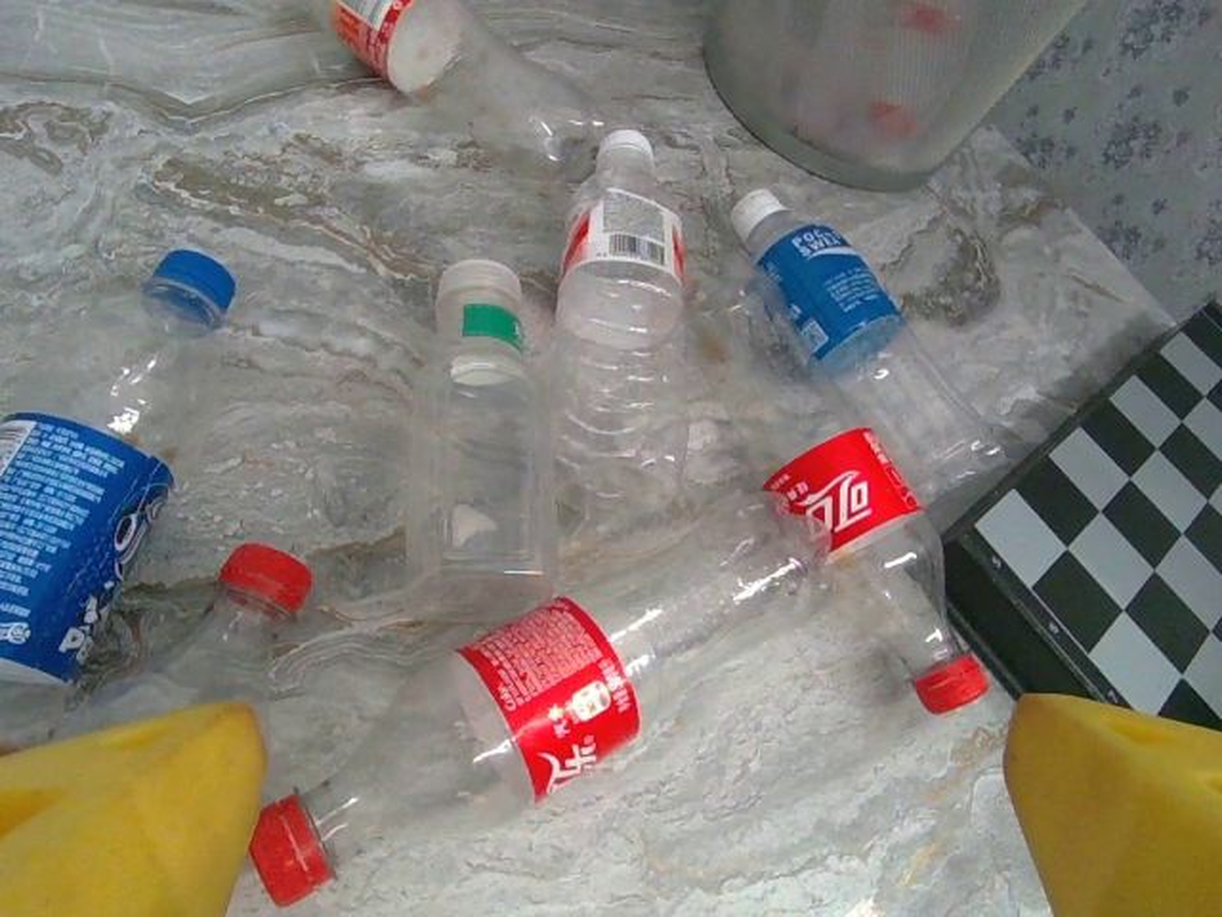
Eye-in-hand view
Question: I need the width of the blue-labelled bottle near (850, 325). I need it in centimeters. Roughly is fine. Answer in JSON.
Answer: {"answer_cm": 5}

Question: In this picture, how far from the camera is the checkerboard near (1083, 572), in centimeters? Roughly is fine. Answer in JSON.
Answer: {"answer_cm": 38}

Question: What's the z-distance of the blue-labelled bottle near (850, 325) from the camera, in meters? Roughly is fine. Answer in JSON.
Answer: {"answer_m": 0.39}

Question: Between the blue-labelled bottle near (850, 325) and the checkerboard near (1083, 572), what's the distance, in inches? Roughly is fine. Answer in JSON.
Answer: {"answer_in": 7}

